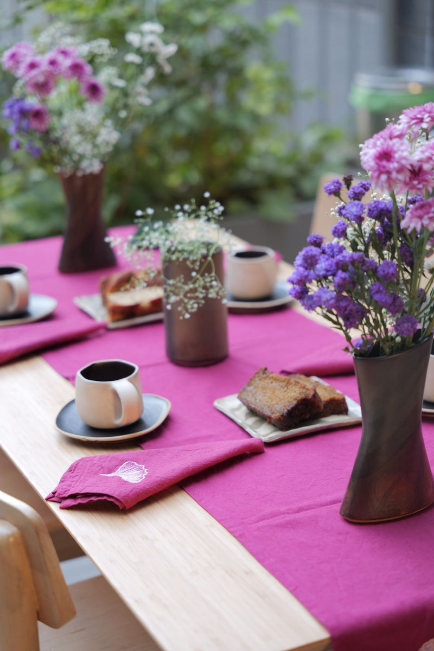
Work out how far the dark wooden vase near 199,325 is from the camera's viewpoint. 175.2cm
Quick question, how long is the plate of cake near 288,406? 18.0cm
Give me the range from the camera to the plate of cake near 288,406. 153.2cm
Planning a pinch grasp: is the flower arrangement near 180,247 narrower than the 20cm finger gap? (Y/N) Y
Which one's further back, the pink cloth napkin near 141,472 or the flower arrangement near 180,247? the flower arrangement
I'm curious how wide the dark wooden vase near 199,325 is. 8.5cm
